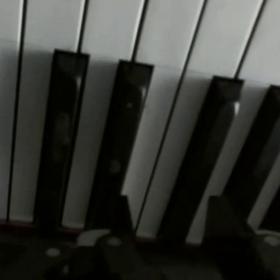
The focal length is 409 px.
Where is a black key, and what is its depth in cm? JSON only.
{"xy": [119, 137], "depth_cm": 18.3}
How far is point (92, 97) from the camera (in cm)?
18.1
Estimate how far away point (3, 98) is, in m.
0.182
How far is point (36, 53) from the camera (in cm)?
17.1
